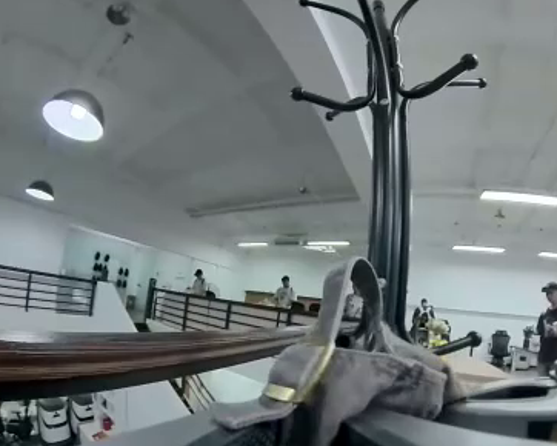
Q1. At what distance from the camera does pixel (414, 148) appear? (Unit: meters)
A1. 3.12 meters

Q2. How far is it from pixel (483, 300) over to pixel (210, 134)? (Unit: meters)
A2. 6.68 meters

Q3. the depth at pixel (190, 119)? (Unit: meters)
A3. 3.30 meters

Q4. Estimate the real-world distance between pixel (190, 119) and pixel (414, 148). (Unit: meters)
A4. 3.20 meters

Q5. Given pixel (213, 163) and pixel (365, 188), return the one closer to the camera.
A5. Pixel (365, 188)

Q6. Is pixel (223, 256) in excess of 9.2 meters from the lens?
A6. No

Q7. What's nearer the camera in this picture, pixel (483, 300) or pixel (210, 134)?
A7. Pixel (210, 134)

